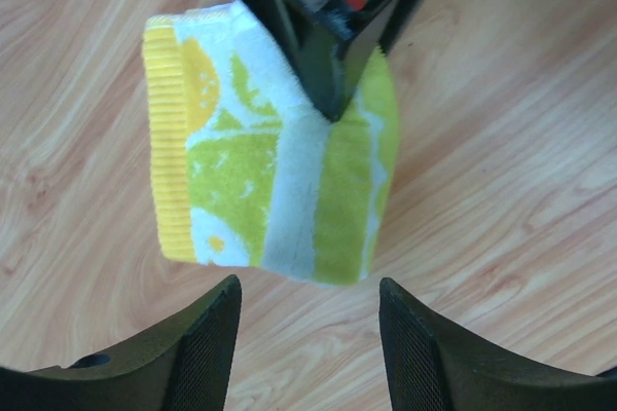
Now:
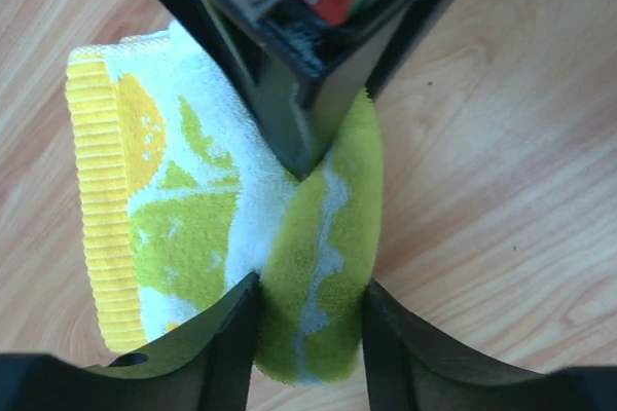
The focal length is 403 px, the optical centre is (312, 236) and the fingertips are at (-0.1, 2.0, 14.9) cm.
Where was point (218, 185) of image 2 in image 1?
[257, 128]
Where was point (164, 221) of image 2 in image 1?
[214, 155]
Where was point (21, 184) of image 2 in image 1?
[95, 152]
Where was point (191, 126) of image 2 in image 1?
[240, 83]
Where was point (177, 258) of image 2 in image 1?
[220, 184]
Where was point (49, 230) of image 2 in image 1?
[120, 186]
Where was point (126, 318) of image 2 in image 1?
[180, 230]
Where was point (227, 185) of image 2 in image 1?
[264, 128]
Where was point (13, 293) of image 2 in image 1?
[94, 239]
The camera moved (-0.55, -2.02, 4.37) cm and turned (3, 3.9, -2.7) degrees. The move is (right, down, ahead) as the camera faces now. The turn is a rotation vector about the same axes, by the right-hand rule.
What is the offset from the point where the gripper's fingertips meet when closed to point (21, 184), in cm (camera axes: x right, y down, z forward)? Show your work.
Match in image 1: (95, 152)
Lens distortion: small
Without the rotation = (95, 152) rotated by (-3, -3.9, 2.7) degrees = (65, 160)
Parallax in x = 65 - 21 = 44 px
Pixels from centre = 65 - 312 = -247 px
Depth = (focal length × move right - pixels from centre × move ahead) / parallax = (403 × (-0.55) - (-247) × 4.37) / 44 = (-221.65 - (-1079.39)) / 44 = 857.74 / 44 = 19.5 cm
Right of the camera ≈ -14.3 cm
Down from the camera ≈ -2.5 cm
Offset = (right, down, depth) - fingertips = (-14.3, -2.5, 19.5) - (-0.1, 2.0, 14.9) = (-14.2, -4.5, 4.6) cm
Between the fingers? no
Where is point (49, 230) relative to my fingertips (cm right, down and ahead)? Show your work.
Match in image 1: (120, 186)
Lens distortion: small
Without the rotation = (120, 186) rotated by (-3, -3.9, 2.7) degrees = (89, 196)
Parallax in x = 89 - 49 = 40 px
Pixels from centre = 89 - 312 = -223 px
Depth = (focal length × move right - pixels from centre × move ahead) / parallax = (403 × (-0.55) - (-223) × 4.37) / 40 = (-221.65 - (-974.51)) / 40 = 752.86 / 40 = 18.8 cm
Right of the camera = (x - centre x) × depth / focal length = (49 - 312) × 18.8 / 403 = -12.3 cm
Down from the camera = (y - centre y) × depth / focal length = (230 - 236) × 18.8 / 403 = -0.3 cm
Offset = (right, down, depth) - fingertips = (-12.3, -0.3, 18.8) - (-0.1, 2.0, 14.9) = (-12.2, -2.3, 3.9) cm
Between the fingers? no
